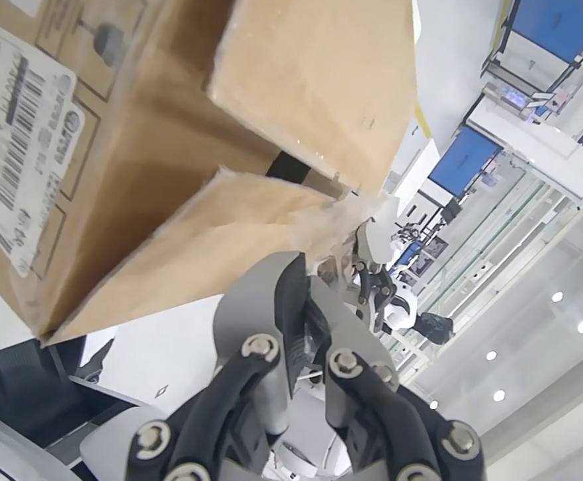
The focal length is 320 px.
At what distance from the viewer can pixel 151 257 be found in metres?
0.127

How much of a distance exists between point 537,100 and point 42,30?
21.127 ft

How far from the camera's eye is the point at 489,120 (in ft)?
18.000

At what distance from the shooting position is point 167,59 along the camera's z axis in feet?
0.347

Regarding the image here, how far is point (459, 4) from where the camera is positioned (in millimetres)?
2533

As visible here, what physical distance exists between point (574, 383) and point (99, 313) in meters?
6.808

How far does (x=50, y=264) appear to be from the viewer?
12.5 centimetres

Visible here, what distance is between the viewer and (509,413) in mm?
5081

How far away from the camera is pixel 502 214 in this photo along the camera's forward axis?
616.2cm

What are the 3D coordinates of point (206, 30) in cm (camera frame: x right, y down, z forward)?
(-2.7, -6.8, 10.9)

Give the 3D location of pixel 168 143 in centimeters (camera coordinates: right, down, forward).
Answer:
(-4.6, -3.6, 12.5)

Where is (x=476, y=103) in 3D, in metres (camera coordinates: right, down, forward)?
(3.267, -2.431, 5.641)

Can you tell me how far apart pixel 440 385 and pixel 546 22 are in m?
6.501

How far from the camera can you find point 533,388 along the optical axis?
16.382 feet

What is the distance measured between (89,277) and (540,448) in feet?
22.326

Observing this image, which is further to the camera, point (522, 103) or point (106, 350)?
point (522, 103)

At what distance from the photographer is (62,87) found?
4.57 inches

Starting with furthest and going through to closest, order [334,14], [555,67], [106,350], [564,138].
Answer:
[564,138]
[555,67]
[106,350]
[334,14]

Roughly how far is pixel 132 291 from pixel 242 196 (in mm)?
67

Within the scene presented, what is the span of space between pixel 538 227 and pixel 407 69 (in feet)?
24.026

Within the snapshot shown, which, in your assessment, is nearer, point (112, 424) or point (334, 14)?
point (334, 14)

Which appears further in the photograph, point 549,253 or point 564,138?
point 549,253

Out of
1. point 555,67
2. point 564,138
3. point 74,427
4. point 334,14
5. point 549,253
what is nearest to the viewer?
point 334,14
